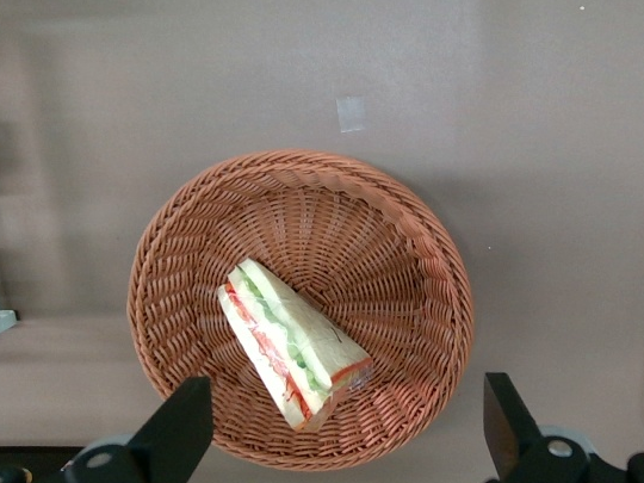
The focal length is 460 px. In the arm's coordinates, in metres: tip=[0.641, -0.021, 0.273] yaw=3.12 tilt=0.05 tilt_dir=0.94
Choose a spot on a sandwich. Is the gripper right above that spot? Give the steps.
Sandwich: at (310, 365)
Where the gripper would land: (372, 210)
Offset right in the picture ≈ -0.044 m
Offset up in the picture ≈ -0.098 m
Picture right, in the arm's axes = (cos(yaw), sin(yaw)) = (cos(3.12), sin(3.12)) = (-1.000, 0.022)
Picture up, in the arm's axes = (-sin(yaw), cos(yaw)) = (-0.022, -1.000)
Move = offset right × picture right + offset up × picture up = -0.044 × (-1.000, 0.022) + (-0.098) × (-0.022, -1.000) = (0.046, 0.097) m
Goal = tip + move = (0.641, -0.021) + (0.046, 0.097) = (0.687, 0.076) m
Length of the move = √(0.046² + 0.097²) = 0.107 m
Lined up (within 0.02 m)? 0.107 ≥ 0.02, so no
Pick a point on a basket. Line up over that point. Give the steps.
Basket: at (342, 231)
Where the gripper would land: (372, 210)
Offset right in the picture ≈ -0.028 m
Offset up in the picture ≈ -0.020 m
Picture right, in the arm's axes = (cos(yaw), sin(yaw)) = (cos(3.12), sin(3.12)) = (-1.000, 0.022)
Picture up, in the arm's axes = (-sin(yaw), cos(yaw)) = (-0.022, -1.000)
Move = offset right × picture right + offset up × picture up = -0.028 × (-1.000, 0.022) + (-0.020) × (-0.022, -1.000) = (0.028, 0.019) m
Goal = tip + move = (0.641, -0.021) + (0.028, 0.019) = (0.669, -0.002) m
Length of the move = √(0.028² + 0.019²) = 0.034 m
Lined up already (within 0.02 m)? 0.034 ≥ 0.02, so no
